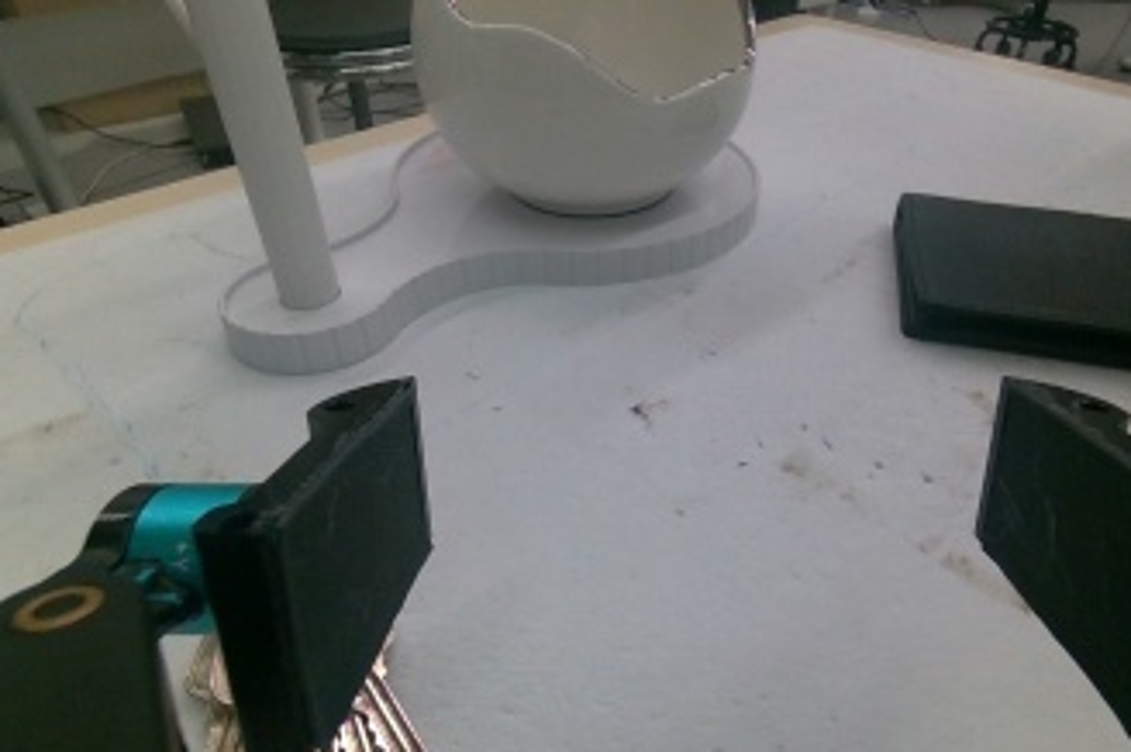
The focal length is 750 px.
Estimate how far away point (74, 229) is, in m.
0.32
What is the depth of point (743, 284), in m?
0.30
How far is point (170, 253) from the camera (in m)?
0.30
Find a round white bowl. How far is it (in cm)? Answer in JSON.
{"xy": [584, 94], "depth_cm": 25.3}
